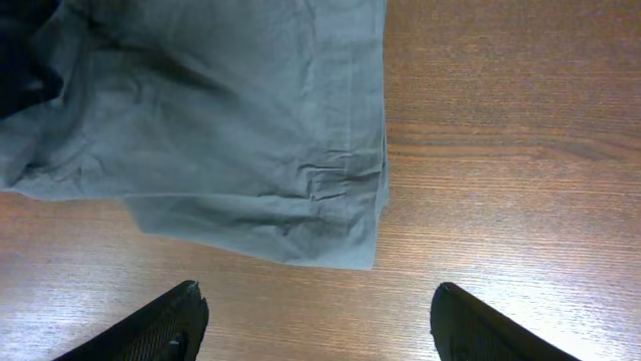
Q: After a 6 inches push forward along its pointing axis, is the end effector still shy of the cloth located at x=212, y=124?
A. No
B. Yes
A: B
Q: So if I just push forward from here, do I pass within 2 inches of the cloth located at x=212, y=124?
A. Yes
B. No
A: B
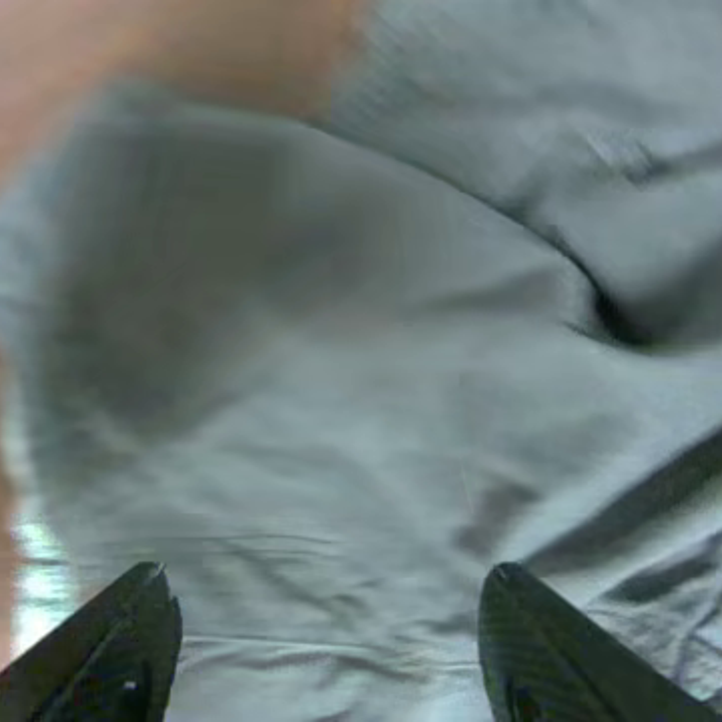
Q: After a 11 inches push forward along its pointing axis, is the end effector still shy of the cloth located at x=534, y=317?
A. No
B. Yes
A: A
